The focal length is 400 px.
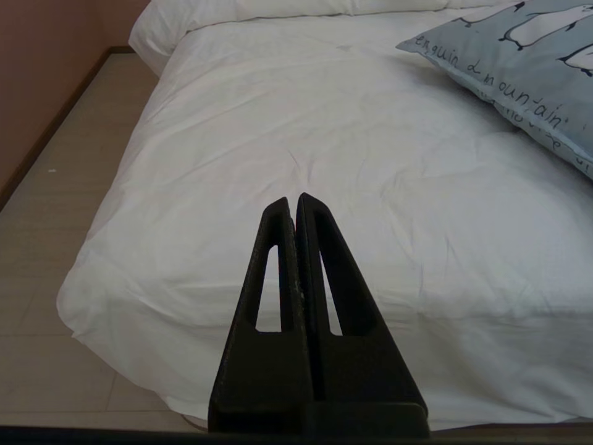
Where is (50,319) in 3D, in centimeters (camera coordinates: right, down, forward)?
(-66.2, 26.0, 100.7)

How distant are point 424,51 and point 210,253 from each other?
0.582m

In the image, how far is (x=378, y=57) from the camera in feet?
2.886

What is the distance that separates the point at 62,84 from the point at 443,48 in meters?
1.782

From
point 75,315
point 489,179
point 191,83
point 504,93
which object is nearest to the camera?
point 75,315

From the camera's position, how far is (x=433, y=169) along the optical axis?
576 millimetres

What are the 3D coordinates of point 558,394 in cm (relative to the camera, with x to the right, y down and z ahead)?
(34.8, 22.9, 56.0)

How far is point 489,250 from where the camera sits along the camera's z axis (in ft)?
1.573

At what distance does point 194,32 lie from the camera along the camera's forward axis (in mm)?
996

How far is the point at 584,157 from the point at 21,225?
4.823ft

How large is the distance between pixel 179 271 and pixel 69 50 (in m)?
1.987

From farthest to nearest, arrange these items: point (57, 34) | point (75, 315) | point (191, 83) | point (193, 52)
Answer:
point (57, 34), point (193, 52), point (191, 83), point (75, 315)

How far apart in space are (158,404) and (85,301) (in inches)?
21.18

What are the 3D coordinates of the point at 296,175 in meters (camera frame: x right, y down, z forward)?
(-0.001, -0.065, 0.553)

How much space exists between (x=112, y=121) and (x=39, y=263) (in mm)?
852

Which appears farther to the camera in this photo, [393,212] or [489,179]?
[489,179]

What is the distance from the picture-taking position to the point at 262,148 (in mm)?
598

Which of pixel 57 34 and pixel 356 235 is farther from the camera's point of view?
pixel 57 34

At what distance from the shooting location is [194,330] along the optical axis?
46.4 centimetres

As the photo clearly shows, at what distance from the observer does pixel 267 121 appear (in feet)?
2.156

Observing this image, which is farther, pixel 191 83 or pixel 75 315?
pixel 191 83

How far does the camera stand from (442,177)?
56.3 centimetres

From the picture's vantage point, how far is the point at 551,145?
56.3 centimetres
